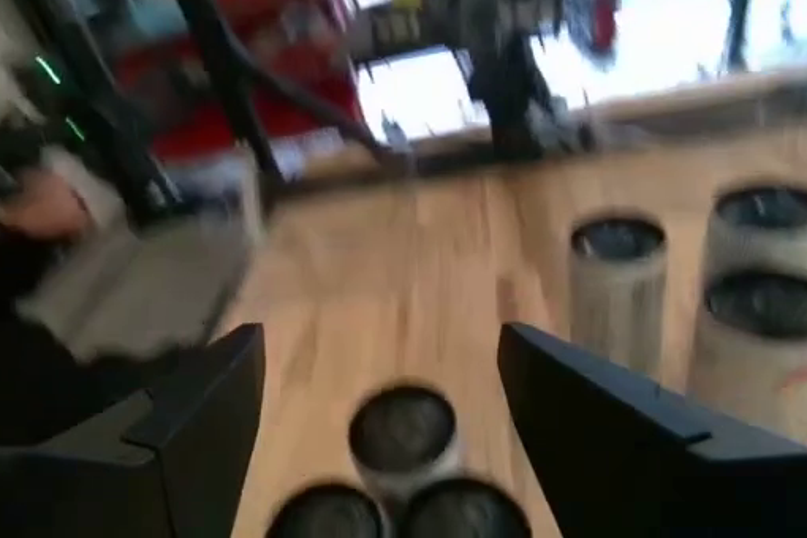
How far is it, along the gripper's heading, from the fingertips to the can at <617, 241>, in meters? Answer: 0.190
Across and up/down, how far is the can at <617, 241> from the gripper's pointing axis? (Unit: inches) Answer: right 6.0, then down 1.7
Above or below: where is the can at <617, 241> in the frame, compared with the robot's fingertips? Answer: above
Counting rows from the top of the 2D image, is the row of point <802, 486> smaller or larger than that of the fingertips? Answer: larger
